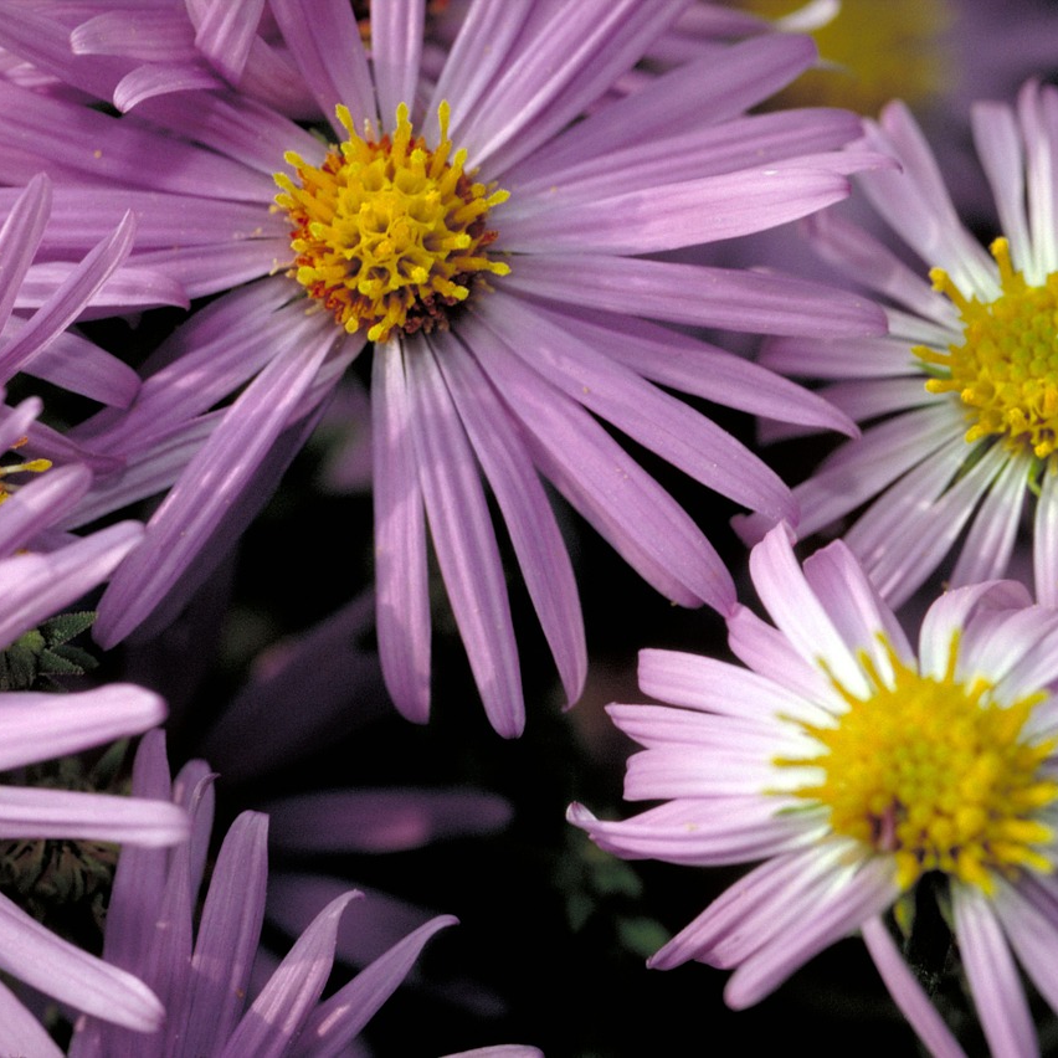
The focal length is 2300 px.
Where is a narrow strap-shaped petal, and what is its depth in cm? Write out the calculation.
Location: (463, 540)
Edges: (415, 343), (514, 738)
Size in pixels = sqrt((514 - 415)^2 + (738 - 343)^2) = 407 px
Physical size ≈ 1.6 cm
Distance = focal length * physical size / size in pixels = 2300 * 1.6 / 407 = 9.0 cm
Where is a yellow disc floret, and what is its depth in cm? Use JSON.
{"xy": [936, 775], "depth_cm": 8.1}
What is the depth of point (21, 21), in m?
0.088
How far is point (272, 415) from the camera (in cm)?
9.1
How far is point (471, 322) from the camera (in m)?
0.095
